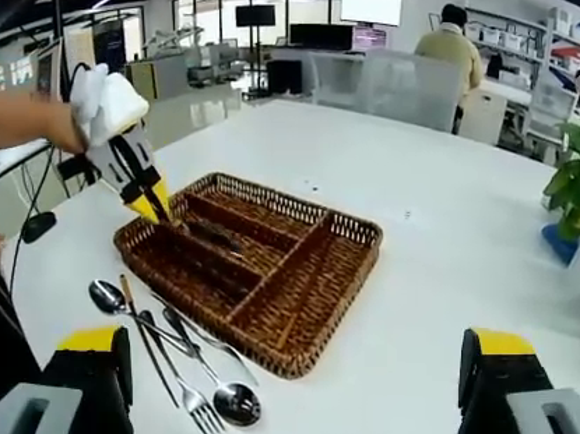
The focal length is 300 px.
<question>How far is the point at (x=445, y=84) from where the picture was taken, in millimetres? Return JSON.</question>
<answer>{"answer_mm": 998}</answer>
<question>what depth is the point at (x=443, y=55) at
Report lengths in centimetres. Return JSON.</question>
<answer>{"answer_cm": 163.5}</answer>
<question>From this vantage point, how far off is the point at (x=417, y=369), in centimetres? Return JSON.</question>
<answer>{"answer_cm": 30.5}</answer>
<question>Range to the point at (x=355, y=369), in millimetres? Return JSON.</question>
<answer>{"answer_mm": 310}</answer>
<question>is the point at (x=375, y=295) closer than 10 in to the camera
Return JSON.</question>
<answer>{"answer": false}</answer>
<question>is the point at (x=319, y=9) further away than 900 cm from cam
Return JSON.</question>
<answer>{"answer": false}</answer>
